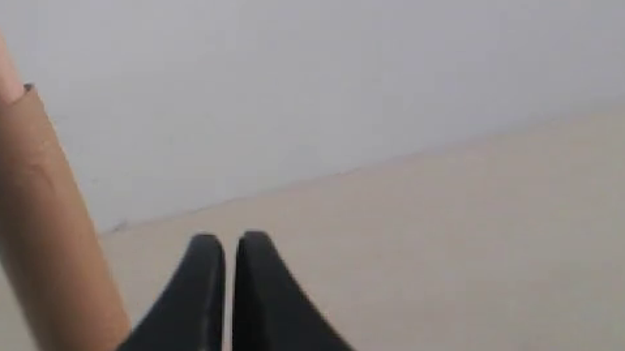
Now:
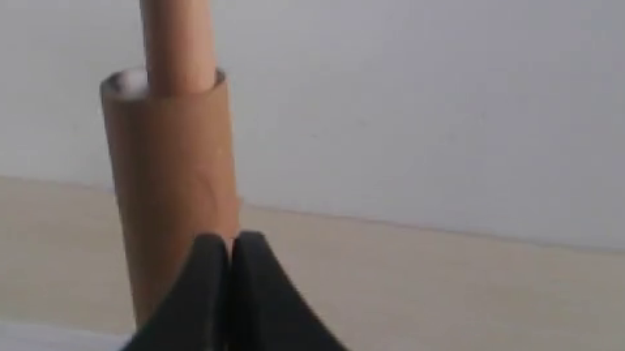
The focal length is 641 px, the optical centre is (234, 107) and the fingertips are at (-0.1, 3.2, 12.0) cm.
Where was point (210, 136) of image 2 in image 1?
[33, 132]
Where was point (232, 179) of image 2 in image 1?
[68, 168]
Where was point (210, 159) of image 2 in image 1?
[39, 152]
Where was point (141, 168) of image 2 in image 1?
out of view
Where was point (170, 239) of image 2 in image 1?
[26, 228]
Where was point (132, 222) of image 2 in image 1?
out of view
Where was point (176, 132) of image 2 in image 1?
[4, 136]
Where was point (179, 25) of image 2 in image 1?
out of view
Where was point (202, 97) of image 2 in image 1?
[16, 104]
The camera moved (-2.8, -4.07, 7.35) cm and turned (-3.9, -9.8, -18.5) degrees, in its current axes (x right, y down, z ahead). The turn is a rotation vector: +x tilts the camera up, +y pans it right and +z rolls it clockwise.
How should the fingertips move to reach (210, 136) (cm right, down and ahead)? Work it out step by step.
In image 1: (33, 132)
Lens distortion: small
Without the rotation = (33, 132) rotated by (3.9, 9.8, 18.5) degrees = (155, 43)
Shift in y = 43 - 136 = -93 px
Pixels from centre = 43 - 107 = -64 px
Depth = (focal length × move down - pixels from centre × move ahead) / shift = (641 × (-4.07) - (-64) × 7.35) / (-93) = (-2608.87 - (-470.4)) / (-93) = -2138.47 / (-93) = 23.0 cm
Right of the camera = (x - centre x) × depth / focal length = (210 - 234) × 23.0 / 641 = -0.9 cm
Down from the camera = (y - centre y) × depth / focal length = (136 - 107) × 23.0 / 641 = 1.0 cm
From the fingertips = (right, down, depth) - fingertips = (-0.9, 1.0, 23.0) - (-0.1, 3.2, 12.0) = (-0.8, -2.2, 11.0) cm
If I closed now, would that point be between the fingertips? no
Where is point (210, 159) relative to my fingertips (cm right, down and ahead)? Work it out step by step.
In image 1: (39, 152)
Lens distortion: small
Without the rotation = (39, 152) rotated by (3.9, 9.8, 18.5) degrees = (155, 63)
Shift in y = 63 - 159 = -96 px
Pixels from centre = 63 - 107 = -44 px
Depth = (focal length × move down - pixels from centre × move ahead) / shift = (641 × (-4.07) - (-44) × 7.35) / (-96) = (-2608.87 - (-323.4)) / (-96) = -2285.47 / (-96) = 23.8 cm
Right of the camera = (x - centre x) × depth / focal length = (210 - 234) × 23.8 / 641 = -0.9 cm
Down from the camera = (y - centre y) × depth / focal length = (159 - 107) × 23.8 / 641 = 1.9 cm
From the fingertips = (right, down, depth) - fingertips = (-0.9, 1.9, 23.8) - (-0.1, 3.2, 12.0) = (-0.8, -1.3, 11.8) cm
If I closed now, would that point be between the fingertips? no
